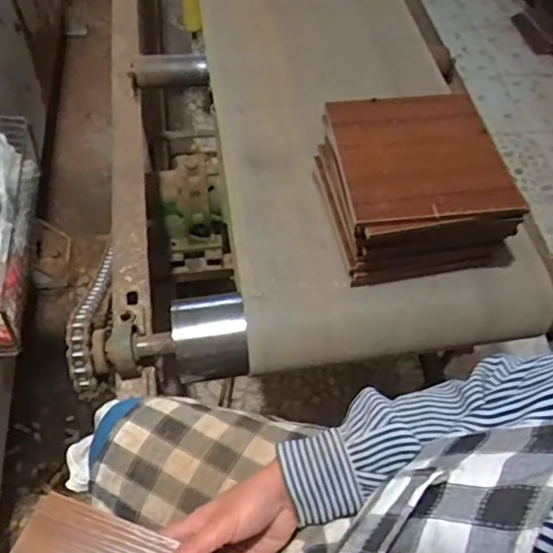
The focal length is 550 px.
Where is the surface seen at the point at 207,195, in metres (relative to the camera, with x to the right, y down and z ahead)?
(-0.153, -0.180, 1.226)

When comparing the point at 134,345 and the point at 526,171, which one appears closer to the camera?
the point at 134,345

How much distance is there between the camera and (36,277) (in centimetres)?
143.5

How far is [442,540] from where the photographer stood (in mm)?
278

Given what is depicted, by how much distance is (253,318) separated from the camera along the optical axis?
67.5cm

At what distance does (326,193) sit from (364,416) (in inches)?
14.03

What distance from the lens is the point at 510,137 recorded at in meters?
2.116

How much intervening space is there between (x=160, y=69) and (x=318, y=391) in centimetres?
84.6

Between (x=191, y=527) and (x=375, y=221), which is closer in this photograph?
(x=191, y=527)

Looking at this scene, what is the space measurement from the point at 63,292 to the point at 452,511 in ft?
4.542

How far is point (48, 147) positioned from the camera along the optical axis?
5.746 ft

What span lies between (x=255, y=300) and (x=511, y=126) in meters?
1.866

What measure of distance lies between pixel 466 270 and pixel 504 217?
12.5cm

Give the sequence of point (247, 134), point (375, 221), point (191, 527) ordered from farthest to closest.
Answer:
point (247, 134) > point (375, 221) > point (191, 527)

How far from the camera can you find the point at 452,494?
0.298m

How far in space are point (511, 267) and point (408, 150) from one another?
0.225 m

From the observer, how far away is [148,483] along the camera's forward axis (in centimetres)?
50.6

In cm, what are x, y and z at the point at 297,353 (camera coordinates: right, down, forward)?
(2.7, 9.7, 68.8)

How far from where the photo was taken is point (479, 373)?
480 mm

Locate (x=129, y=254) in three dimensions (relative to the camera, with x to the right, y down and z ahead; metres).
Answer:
(-0.217, -0.033, 0.809)

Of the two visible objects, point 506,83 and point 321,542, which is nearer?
point 321,542

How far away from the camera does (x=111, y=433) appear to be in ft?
1.711

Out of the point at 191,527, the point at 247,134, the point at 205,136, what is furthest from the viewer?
the point at 205,136
